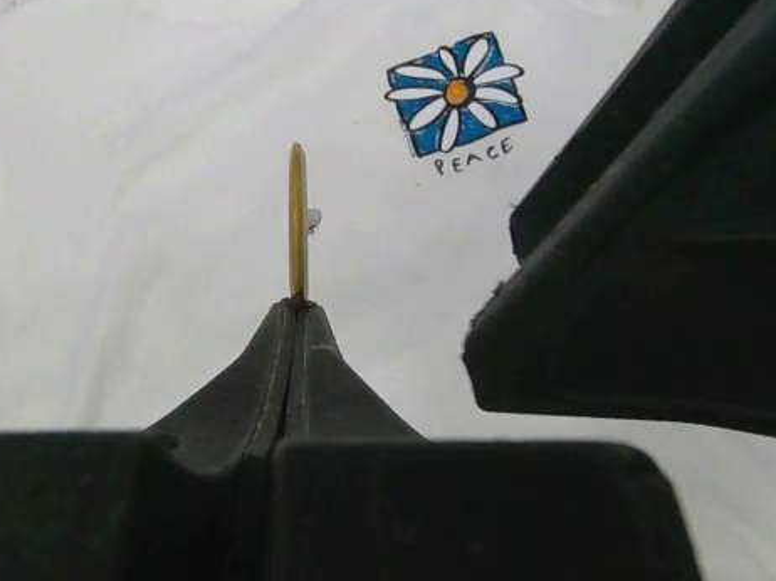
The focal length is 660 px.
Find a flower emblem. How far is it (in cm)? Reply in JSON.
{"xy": [454, 96], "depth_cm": 42.0}
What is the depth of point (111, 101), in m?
0.46
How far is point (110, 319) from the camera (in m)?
0.41
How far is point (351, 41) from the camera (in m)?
0.44
